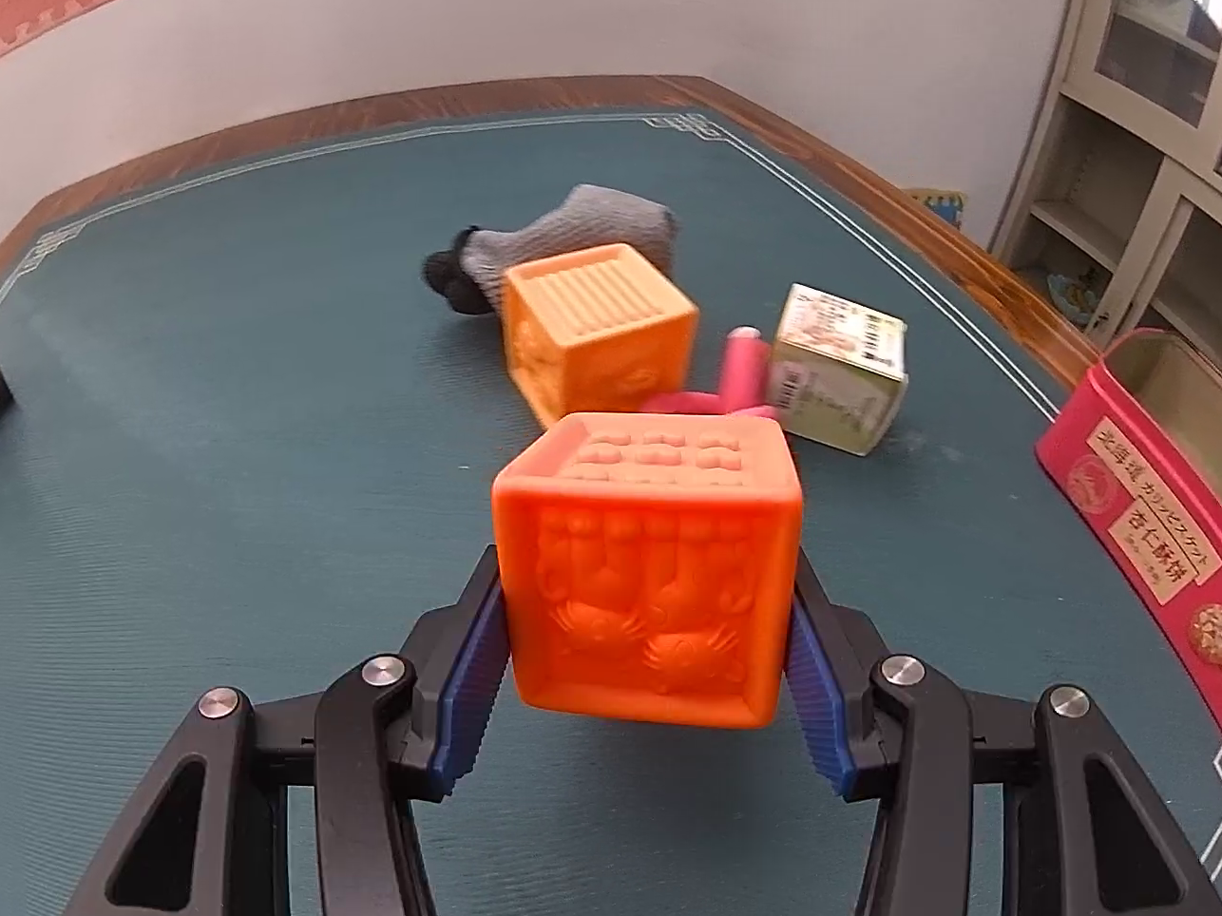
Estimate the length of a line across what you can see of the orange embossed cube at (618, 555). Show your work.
Physical size ~ 5.2 cm
Edges: (496, 546), (797, 569)
Size in the image = sqrt((797 - 496)**2 + (569 - 546)**2) = 302 px
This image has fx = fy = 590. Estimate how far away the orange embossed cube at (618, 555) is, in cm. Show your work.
Distance from the camera = focal length * physical size / size in the image = 590 * 5.2 / 302 = 10.2 cm
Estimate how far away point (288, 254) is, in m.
0.310
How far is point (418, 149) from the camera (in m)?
0.445
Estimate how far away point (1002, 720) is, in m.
0.066
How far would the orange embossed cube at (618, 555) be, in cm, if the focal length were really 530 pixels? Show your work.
Distance from the camera = focal length * physical size / size in the image = 530 * 5.2 / 302 = 9.1 cm
